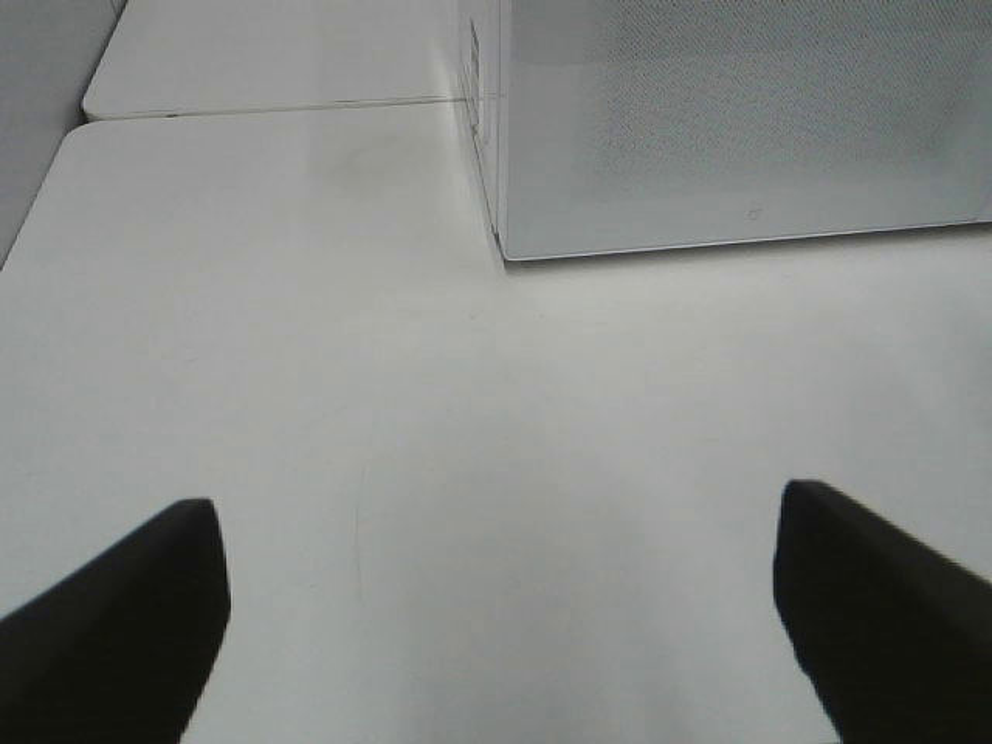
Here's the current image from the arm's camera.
> up/down in my cam frame to face the microwave @ x=639, y=124
Options: up | down
up
> Is the microwave @ x=639, y=124 right of the gripper or left of it?
Options: left | right
right
> Along the approach direction, how far is the microwave @ x=639, y=124 past the fingertips?
Options: 0.375 metres | 0.539 metres
0.375 metres
